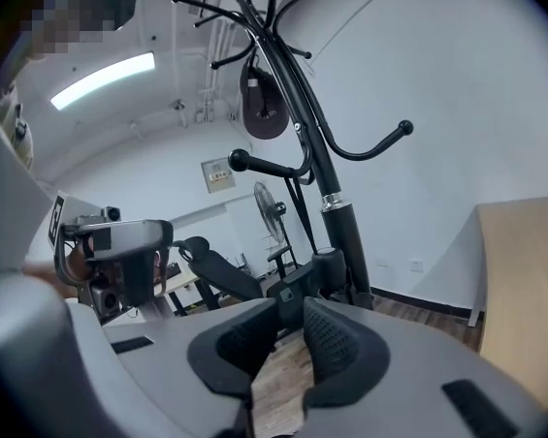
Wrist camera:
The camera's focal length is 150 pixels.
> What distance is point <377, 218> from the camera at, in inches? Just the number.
37.2
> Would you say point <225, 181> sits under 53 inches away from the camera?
no
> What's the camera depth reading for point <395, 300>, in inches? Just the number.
36.3
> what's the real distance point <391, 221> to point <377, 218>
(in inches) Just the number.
4.3
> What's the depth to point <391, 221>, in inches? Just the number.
33.4
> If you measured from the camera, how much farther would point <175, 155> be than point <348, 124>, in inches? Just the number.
52.3
